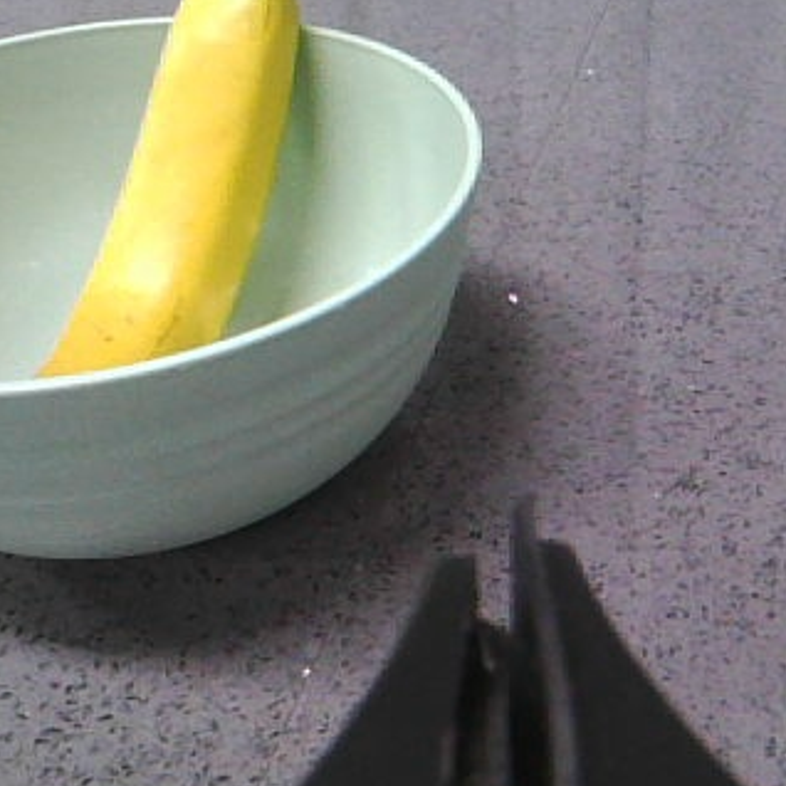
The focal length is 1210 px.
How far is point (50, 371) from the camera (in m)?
0.341
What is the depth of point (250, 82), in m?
0.364
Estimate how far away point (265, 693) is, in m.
0.294
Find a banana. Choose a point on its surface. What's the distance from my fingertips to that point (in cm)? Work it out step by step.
Where the fingertips would meet: at (512, 646), depth ≈ 11.7 cm
Banana: at (174, 255), depth ≈ 35.2 cm
Ahead = object depth − fingertip depth = 35.2 − 11.7 = 23.5 cm
Right of the fingertips ≈ -9.2 cm
Down from the fingertips ≈ -4.8 cm
Total distance = √(ahead² + right² + down²) = √(23.5² + (-9.2)² + (-4.8)²) = 25.7 cm
